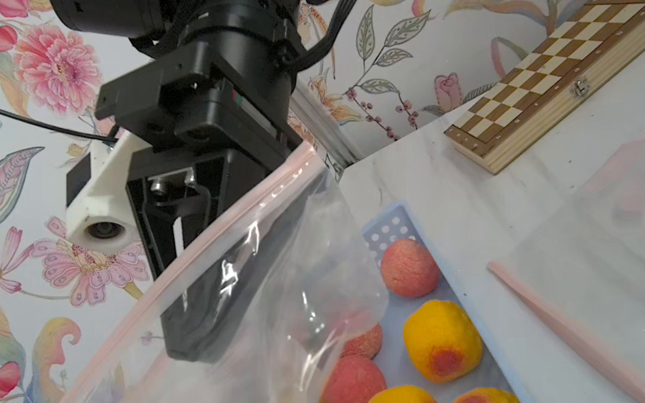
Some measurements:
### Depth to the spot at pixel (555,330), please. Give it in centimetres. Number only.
33.6

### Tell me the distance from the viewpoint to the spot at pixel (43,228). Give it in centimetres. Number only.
51.8

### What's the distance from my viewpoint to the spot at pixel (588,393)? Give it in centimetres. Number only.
29.0

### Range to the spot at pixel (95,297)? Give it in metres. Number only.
0.531

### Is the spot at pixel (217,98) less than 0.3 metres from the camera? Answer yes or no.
Yes.

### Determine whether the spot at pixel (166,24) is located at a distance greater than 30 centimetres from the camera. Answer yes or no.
No.

